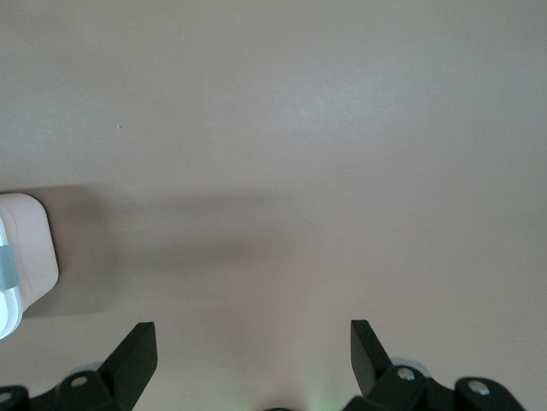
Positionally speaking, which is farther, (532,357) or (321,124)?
(532,357)

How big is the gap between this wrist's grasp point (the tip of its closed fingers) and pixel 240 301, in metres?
0.502

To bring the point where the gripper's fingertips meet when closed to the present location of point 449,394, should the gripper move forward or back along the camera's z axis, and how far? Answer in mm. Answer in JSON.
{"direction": "back", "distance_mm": 62}

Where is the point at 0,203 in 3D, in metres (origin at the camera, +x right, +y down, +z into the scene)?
(-0.427, -0.005, 0.509)

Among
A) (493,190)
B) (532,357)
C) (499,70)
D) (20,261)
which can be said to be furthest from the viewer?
(532,357)

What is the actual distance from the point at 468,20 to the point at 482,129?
181 millimetres

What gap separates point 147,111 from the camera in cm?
58.0

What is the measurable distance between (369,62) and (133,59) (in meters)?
0.403

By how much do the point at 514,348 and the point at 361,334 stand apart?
0.720m

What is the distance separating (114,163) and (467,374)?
31.69 inches

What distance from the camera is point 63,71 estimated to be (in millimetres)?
570

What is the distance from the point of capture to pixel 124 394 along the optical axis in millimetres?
122

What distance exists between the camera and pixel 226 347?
666 mm

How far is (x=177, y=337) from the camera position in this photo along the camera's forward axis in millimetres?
665

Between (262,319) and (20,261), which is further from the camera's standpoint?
(262,319)

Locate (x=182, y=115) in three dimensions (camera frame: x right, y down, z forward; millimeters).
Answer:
(-164, -161, 580)

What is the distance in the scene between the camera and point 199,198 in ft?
1.997

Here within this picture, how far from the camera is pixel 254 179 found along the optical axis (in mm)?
600

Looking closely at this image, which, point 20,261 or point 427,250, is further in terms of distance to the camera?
point 427,250

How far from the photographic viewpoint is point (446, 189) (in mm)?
595

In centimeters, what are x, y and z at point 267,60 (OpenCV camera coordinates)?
(-1.4, -24.9, 56.0)

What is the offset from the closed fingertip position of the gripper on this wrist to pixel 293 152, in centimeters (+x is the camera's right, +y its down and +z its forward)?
(4.3, -15.6, 42.5)

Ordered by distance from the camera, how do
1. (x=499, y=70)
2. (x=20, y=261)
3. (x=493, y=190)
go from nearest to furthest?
(x=20, y=261) < (x=499, y=70) < (x=493, y=190)

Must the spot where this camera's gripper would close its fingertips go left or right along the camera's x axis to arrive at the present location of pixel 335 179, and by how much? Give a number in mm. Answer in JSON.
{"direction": "right", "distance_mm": 119}

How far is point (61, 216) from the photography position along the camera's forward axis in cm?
62.0

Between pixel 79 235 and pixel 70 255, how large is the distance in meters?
0.046

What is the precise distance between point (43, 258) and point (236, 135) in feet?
1.310
